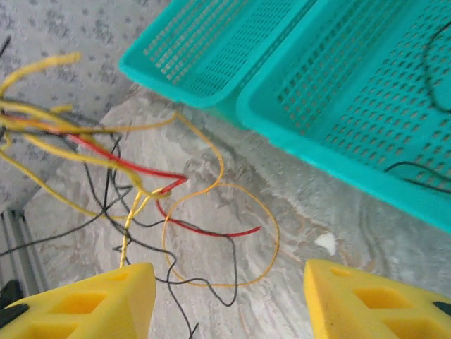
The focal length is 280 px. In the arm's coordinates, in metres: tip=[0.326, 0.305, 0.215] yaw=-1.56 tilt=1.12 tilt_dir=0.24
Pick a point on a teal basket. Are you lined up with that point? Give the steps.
Teal basket: at (339, 98)
Where the gripper would land, going straight down: (327, 328)
Gap right in the picture ≈ 0.070 m
Gap up in the picture ≈ 0.232 m
Picture right, in the arm's axes = (cos(yaw), sin(yaw)) = (cos(-1.56), sin(-1.56)) = (0.011, -1.000)
Picture up, in the arm's axes = (-sin(yaw), cos(yaw)) = (1.000, 0.011)
Move = gap right × picture right + gap up × picture up = 0.070 × (0.011, -1.000) + 0.232 × (1.000, 0.011) = (0.233, -0.067) m
Target = tip + move = (0.326, 0.305) + (0.233, -0.067) = (0.559, 0.238) m
Distance to move = √(0.233² + (-0.067)²) = 0.242 m
Lined up (within 0.02 m)? 0.242 ≥ 0.02, so no
